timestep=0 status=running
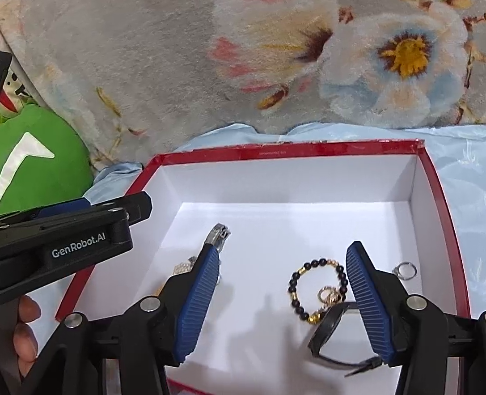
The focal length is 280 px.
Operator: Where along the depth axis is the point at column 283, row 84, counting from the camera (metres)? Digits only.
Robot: 0.357
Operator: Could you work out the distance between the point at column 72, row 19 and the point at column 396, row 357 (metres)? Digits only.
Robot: 0.518
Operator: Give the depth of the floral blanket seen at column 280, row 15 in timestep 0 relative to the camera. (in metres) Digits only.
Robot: 0.274
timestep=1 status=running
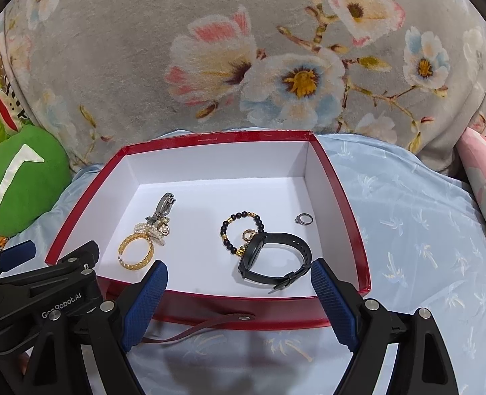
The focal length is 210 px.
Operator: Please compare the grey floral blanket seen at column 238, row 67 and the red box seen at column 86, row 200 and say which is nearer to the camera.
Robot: red box
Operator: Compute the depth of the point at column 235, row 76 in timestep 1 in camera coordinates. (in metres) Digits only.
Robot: 0.342
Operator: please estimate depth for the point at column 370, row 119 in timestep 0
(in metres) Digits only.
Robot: 0.367
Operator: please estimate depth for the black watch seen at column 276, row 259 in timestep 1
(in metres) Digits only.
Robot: 0.243
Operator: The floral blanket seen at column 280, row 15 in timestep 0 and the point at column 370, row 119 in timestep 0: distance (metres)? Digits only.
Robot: 0.201
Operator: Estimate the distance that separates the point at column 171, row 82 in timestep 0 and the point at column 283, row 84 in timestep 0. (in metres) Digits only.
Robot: 0.170
